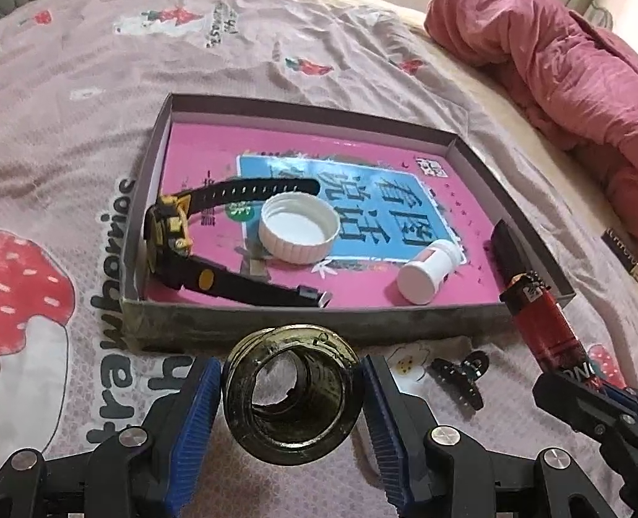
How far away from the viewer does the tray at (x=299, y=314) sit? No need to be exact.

0.18 metres

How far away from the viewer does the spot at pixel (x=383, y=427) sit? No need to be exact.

0.09 metres

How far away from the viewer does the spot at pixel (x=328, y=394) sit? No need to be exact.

0.12 metres

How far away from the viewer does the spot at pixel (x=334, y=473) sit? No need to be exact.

0.16 metres

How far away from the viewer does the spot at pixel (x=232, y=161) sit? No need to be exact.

0.29 metres

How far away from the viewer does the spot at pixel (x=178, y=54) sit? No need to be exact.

0.42 metres

